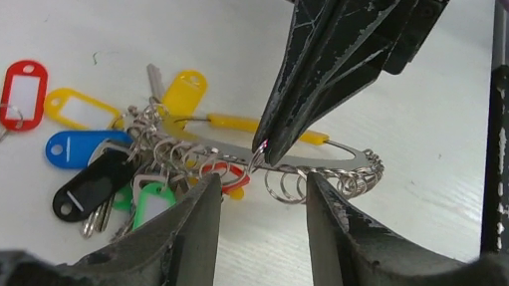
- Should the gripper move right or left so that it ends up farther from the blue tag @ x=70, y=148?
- Right
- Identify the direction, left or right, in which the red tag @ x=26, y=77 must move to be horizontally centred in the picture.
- Right
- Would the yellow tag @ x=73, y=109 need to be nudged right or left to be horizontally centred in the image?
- Right
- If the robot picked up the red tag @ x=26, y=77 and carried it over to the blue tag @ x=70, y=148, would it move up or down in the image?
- Down
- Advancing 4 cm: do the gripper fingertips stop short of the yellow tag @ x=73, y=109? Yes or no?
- Yes
